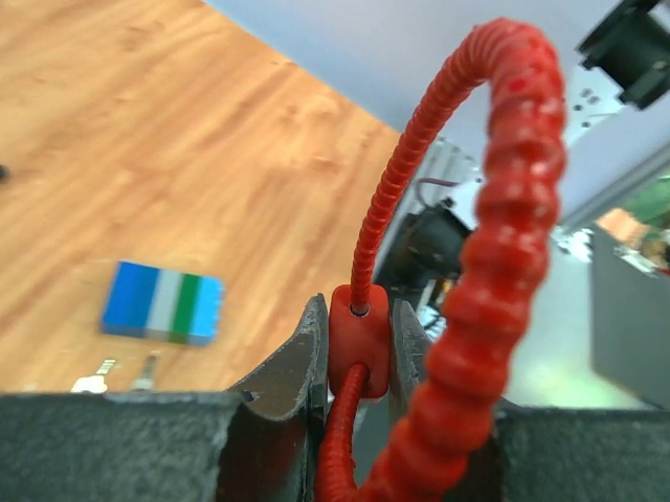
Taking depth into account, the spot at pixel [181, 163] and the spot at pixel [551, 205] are 57.6 cm apart.
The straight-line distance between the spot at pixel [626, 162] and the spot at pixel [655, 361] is 34.0 cm.
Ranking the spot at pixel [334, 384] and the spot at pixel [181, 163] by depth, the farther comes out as the spot at pixel [181, 163].
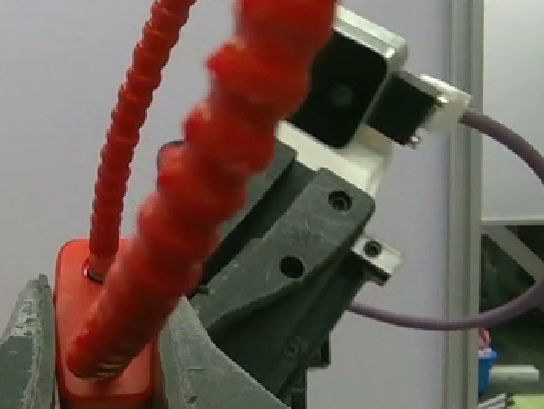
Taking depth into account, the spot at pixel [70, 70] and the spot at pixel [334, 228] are 61.5 cm apart.
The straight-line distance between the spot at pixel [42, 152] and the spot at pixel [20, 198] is 6.0 cm.
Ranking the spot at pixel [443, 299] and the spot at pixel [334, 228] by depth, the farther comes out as the spot at pixel [443, 299].
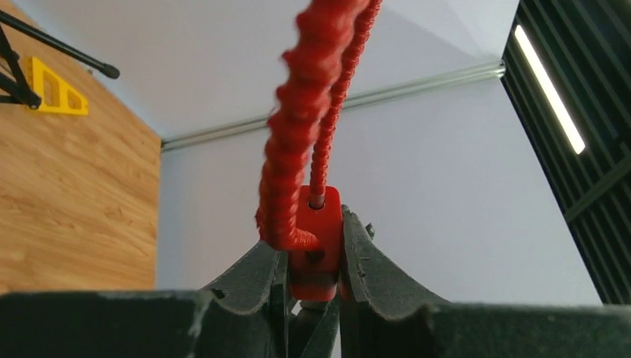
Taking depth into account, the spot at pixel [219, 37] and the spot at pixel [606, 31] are 242.1 cm apart.
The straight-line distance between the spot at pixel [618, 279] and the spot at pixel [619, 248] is 23.0 cm.
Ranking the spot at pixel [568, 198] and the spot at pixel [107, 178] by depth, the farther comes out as the spot at pixel [568, 198].
